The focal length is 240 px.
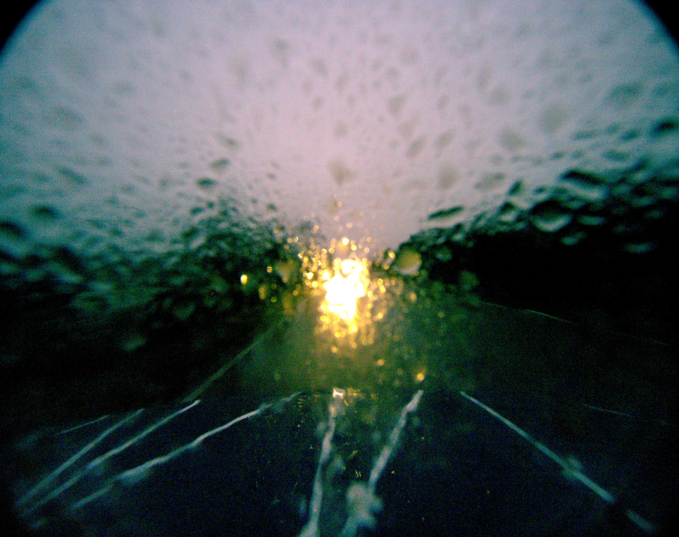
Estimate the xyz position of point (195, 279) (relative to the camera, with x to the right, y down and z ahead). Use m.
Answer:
(-26.68, 1.49, 43.69)

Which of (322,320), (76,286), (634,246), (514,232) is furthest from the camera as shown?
(76,286)

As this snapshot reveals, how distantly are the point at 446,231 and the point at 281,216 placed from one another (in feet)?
59.4

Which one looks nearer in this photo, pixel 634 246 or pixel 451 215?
pixel 634 246

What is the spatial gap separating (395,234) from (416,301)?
969 cm

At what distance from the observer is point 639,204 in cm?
916

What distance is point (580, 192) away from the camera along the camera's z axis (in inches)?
467

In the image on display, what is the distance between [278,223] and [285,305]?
18.0 m

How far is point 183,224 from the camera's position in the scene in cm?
1250

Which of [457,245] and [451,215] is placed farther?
[451,215]

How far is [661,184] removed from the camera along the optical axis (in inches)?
327

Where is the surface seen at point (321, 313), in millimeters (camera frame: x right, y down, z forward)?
(-714, 1599, 8914)

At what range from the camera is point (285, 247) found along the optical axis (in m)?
29.2

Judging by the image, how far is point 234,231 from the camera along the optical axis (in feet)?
52.2

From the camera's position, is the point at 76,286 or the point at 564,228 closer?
the point at 564,228

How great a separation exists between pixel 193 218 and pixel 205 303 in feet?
18.9

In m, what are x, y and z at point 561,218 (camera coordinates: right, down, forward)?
(11.20, -2.68, 12.09)

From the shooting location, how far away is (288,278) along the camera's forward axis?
27572 millimetres

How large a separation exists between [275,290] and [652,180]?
22.7 m

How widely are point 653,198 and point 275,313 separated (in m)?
14.6

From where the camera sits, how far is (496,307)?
931 centimetres

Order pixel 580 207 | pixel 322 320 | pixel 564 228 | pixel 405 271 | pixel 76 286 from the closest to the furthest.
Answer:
pixel 322 320
pixel 580 207
pixel 564 228
pixel 76 286
pixel 405 271

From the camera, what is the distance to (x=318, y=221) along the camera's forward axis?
63347 mm
